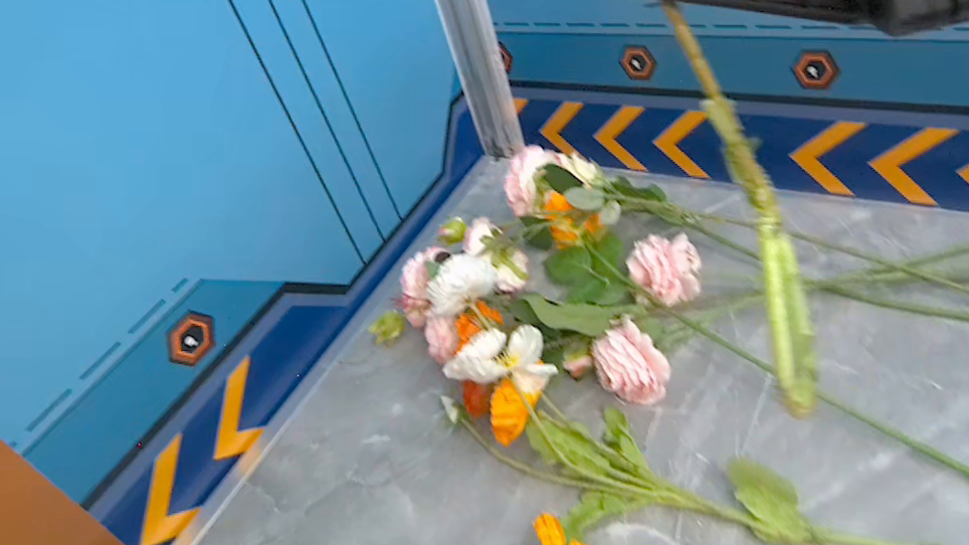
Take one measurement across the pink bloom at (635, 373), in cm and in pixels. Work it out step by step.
True size ≈ 6.7 cm
Endpoints: (604, 334), (658, 401)
Size in the image = √((658 - 604)² + (401 - 334)²) = 86 px
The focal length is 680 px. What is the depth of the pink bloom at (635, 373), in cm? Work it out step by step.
Distance from the camera = focal length · true size / size in the image = 680 · 6.7 / 86 = 53.0 cm
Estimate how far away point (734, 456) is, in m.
0.52
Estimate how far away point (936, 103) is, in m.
0.66
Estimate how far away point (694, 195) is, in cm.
75.6
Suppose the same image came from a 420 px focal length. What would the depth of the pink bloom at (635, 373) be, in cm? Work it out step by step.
Distance from the camera = focal length · true size / size in the image = 420 · 6.7 / 86 = 32.7 cm
